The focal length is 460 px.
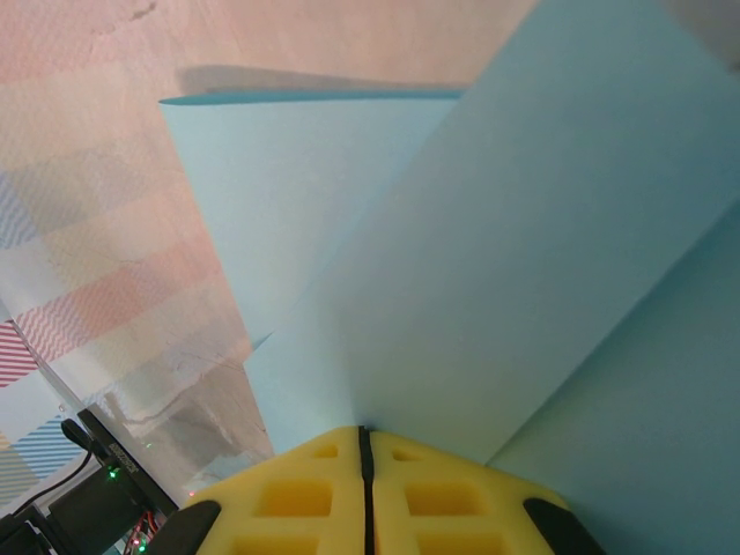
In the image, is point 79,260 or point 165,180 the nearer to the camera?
point 165,180

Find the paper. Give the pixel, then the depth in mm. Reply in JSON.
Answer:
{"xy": [520, 253], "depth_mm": 49}

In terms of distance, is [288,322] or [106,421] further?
[106,421]

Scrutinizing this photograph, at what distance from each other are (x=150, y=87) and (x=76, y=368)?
348 millimetres

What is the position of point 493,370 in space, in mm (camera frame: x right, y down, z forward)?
(17, 12, 60)

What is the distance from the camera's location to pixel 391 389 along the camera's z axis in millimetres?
77

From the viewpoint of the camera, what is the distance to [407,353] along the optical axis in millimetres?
70

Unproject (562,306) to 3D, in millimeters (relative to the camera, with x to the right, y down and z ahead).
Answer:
(21, 3, 49)

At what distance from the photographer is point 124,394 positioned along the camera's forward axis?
0.267m

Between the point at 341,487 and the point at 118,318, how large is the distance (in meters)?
0.156

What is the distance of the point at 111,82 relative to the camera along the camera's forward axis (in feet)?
0.300

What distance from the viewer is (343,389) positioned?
0.290 feet

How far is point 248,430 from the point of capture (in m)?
0.144

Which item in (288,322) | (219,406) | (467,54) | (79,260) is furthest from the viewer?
(79,260)

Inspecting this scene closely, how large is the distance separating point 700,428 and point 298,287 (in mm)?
59

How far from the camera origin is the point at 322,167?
0.203 feet

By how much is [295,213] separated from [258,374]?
5.7 cm

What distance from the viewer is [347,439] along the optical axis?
8.1cm
